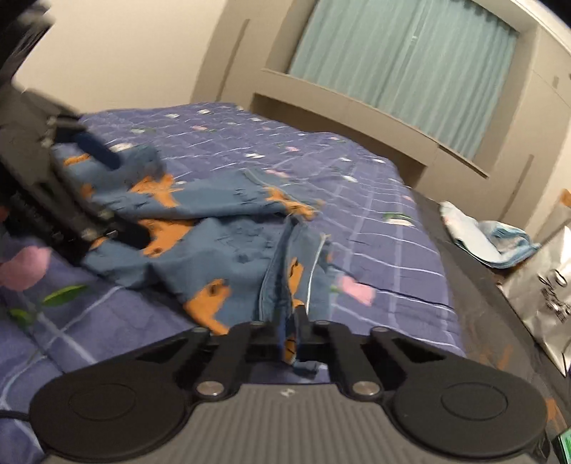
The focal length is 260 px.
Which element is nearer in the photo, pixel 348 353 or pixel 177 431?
pixel 177 431

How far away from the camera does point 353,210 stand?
0.460 m

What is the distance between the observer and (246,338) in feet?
0.276

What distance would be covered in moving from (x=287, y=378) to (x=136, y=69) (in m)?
1.895

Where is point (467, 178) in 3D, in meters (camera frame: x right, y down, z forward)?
(1.270, -0.487, 1.545)

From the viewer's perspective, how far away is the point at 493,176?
4.811 ft

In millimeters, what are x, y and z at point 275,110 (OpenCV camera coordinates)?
(-114, -1065, 1887)

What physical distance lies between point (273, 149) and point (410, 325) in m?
0.592

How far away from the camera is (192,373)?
6.7 centimetres

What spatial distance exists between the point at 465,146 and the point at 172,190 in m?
2.414

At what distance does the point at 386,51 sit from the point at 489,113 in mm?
1049

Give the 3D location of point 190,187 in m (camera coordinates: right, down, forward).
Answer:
(-0.103, -0.061, 0.258)

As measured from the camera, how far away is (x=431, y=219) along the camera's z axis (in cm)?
85.5

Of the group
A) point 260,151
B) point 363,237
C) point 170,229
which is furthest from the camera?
point 260,151

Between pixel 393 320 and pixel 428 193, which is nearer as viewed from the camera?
pixel 393 320

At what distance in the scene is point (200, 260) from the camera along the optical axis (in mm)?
174

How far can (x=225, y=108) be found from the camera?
1.175 metres

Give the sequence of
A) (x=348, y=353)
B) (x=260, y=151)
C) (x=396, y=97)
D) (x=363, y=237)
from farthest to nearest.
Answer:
(x=396, y=97)
(x=260, y=151)
(x=363, y=237)
(x=348, y=353)

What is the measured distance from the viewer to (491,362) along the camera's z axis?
10.98 inches

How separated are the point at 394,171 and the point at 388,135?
2.552 feet

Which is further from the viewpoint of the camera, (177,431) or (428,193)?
(428,193)

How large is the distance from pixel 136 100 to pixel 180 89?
44.5 cm

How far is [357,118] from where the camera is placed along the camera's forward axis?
1.635 meters
